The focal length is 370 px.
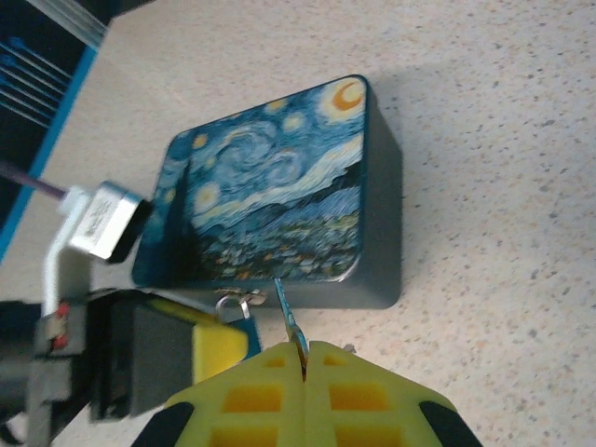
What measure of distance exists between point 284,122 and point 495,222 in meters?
0.145

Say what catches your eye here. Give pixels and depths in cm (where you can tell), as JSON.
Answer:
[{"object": "key", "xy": [291, 321]}, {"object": "tin box", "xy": [270, 196], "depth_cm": 21.5}, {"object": "padlock", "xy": [244, 317]}]

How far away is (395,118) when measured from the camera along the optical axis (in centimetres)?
28.3

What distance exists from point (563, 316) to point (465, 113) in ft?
0.475

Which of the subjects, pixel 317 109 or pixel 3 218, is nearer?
pixel 317 109

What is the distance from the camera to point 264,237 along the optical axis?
206 millimetres

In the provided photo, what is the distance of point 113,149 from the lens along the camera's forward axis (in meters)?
0.507

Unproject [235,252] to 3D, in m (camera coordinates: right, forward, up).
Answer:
(-0.037, 0.213, -0.015)

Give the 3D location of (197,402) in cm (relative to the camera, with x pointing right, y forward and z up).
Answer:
(-1.8, 6.4, -3.1)

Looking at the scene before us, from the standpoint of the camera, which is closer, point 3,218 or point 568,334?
point 568,334

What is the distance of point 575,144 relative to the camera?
212 mm

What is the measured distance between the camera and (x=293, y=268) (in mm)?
188

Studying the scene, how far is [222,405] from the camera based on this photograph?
6.4 centimetres

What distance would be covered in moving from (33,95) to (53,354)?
0.690m

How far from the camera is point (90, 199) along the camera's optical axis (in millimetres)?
196

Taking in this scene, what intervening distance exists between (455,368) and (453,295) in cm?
4.1

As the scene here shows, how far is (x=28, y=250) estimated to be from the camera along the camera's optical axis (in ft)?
1.770

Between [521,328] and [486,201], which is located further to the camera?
[486,201]
